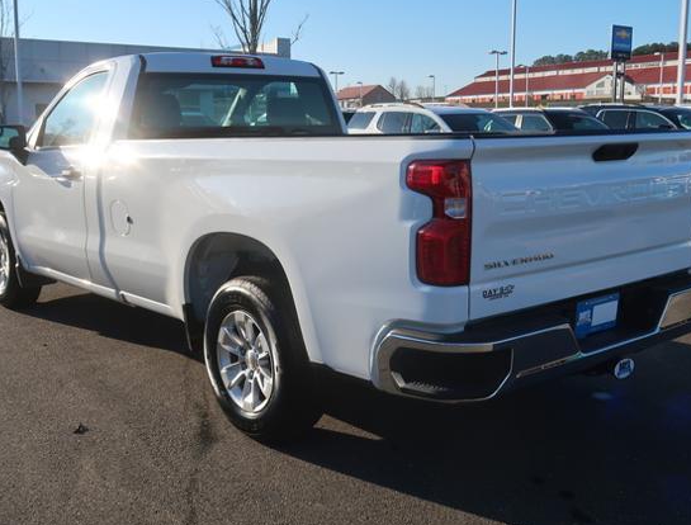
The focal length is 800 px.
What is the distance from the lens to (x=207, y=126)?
527 cm

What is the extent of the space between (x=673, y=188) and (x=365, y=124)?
462 inches

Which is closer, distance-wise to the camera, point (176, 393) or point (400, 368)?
point (400, 368)

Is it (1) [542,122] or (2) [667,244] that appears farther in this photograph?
(1) [542,122]

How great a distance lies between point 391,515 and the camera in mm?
3368

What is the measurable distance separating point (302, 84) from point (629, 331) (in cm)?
309

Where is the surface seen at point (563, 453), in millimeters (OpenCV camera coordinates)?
(1092, 955, 3999)

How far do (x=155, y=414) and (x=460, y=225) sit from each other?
7.48 feet

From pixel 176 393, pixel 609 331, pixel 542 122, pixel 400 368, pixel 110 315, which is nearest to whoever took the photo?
pixel 400 368

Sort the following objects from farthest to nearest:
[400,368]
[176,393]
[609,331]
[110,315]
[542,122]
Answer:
[542,122], [110,315], [176,393], [609,331], [400,368]

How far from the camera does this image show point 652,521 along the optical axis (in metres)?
3.31

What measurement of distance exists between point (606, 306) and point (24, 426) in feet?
10.1

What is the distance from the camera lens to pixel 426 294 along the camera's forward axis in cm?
312

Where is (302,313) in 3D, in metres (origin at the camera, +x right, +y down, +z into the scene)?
(-0.20, 0.23, 3.64)

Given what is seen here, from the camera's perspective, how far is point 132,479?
12.1 ft

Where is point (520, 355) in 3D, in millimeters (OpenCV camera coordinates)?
(699, 372, 3187)

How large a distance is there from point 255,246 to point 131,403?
4.49 ft

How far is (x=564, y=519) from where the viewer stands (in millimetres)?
3342

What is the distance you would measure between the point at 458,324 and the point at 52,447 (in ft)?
7.32

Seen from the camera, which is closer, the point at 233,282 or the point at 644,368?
the point at 233,282

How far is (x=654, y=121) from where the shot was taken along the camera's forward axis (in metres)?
16.7

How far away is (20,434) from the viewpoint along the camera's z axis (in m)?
4.18

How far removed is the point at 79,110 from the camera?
18.3 feet
